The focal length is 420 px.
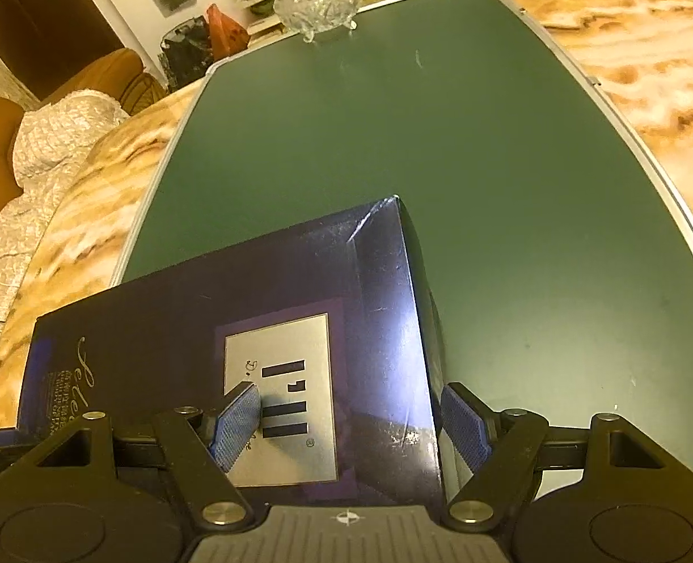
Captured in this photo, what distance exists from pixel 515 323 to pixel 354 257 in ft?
0.494

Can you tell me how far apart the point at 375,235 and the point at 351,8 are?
61.1 centimetres

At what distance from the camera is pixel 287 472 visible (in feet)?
0.431

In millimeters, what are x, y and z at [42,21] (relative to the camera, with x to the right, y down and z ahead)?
(-1928, -1666, 1781)

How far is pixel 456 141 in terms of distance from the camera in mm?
378

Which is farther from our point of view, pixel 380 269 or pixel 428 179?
pixel 428 179

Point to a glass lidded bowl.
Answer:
[315, 1]

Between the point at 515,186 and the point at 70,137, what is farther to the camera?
the point at 70,137

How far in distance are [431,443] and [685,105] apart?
463 mm

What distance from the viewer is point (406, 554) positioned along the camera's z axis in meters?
0.047

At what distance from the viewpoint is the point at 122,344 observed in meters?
0.187

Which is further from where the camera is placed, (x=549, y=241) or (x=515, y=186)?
(x=515, y=186)

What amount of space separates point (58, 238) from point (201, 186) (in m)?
0.381

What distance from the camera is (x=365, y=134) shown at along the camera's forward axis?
43.4cm

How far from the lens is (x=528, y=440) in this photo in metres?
0.079

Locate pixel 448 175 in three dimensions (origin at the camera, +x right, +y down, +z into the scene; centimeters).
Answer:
(8.9, -9.3, 35.6)

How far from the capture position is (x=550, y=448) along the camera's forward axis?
0.081 metres

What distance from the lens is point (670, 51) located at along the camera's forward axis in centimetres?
37.4
